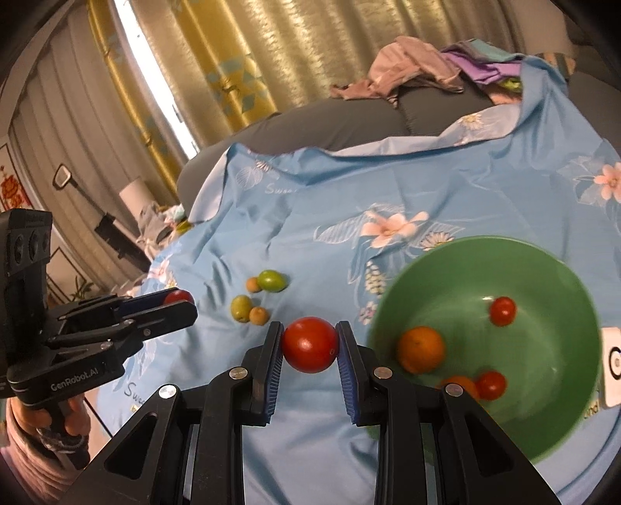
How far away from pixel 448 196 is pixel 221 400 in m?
0.429

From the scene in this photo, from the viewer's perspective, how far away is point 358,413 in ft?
0.217

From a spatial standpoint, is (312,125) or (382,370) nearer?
(382,370)

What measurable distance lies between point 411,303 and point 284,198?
1.483 ft

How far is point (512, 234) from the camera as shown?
0.842 feet

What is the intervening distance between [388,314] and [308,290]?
0.160m

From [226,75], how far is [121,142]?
2.505 feet

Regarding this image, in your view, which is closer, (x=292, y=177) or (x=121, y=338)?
(x=121, y=338)

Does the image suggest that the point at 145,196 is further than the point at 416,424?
Yes

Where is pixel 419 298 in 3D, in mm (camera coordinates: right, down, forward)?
(109, 31, 217)

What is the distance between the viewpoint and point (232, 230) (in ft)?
1.864

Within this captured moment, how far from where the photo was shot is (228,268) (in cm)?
43.4

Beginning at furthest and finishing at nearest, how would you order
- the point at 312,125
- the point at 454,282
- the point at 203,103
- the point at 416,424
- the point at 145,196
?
the point at 145,196, the point at 203,103, the point at 312,125, the point at 454,282, the point at 416,424

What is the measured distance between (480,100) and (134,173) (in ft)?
5.341

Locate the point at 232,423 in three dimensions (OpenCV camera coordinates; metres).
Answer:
(-0.022, 0.045, 0.056)

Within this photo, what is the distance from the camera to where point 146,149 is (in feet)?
3.255

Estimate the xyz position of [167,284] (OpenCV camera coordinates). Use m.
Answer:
(-0.343, 0.043, 0.506)

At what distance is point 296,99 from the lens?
2.763 feet

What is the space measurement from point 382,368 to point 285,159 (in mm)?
581

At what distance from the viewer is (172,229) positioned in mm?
780

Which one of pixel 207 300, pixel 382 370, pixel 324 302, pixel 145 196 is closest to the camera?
pixel 382 370

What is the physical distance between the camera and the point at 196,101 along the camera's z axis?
2.727 ft

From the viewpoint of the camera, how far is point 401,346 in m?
0.193
